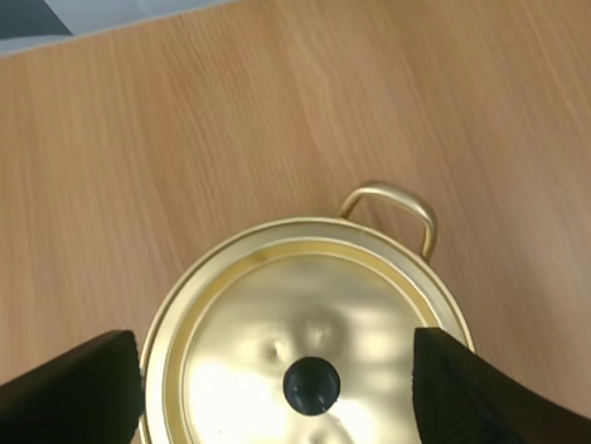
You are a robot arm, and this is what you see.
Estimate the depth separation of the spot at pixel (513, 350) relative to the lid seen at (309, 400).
8.9 centimetres
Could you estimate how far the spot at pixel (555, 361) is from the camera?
30.3 centimetres
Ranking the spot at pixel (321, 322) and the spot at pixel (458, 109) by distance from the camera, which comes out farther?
the spot at pixel (458, 109)
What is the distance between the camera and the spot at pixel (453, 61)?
36.4 centimetres
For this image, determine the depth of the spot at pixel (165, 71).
37.7 centimetres
